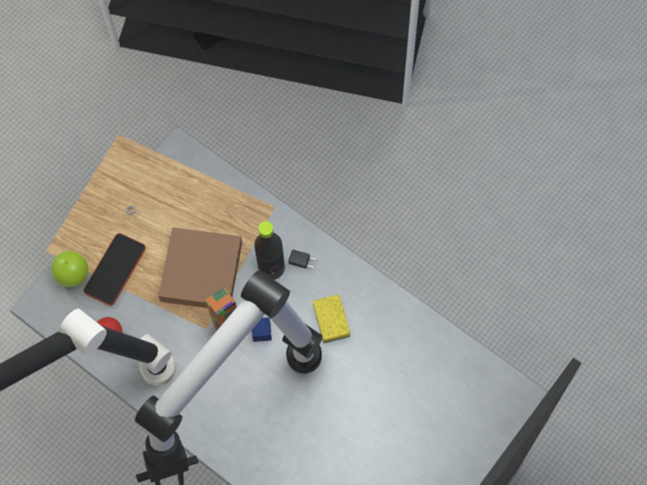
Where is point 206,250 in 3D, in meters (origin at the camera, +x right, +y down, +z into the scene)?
(-0.257, 0.019, 2.886)

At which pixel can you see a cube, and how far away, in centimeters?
[262,331], 281.4 centimeters

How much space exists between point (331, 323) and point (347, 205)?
994 millimetres

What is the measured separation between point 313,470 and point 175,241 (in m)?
0.587

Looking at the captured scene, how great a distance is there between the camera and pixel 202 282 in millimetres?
2859

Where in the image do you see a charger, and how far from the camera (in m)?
[300, 259], 2.898 m

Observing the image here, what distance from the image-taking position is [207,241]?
289.4cm

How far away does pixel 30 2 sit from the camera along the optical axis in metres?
4.052

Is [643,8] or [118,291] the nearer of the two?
[118,291]

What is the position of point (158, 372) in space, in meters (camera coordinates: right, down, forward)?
(-0.343, 0.270, 2.725)

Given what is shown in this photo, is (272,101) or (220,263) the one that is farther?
(272,101)

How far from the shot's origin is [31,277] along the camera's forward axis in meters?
3.717

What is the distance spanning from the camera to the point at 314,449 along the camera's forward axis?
9.053ft

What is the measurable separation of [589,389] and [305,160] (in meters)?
1.043

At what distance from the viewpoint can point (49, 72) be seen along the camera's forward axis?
3.960 m

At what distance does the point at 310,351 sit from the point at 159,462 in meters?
0.434

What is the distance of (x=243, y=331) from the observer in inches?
88.74

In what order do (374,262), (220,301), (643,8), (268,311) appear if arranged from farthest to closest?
(643,8), (374,262), (220,301), (268,311)

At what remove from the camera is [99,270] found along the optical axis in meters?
2.905
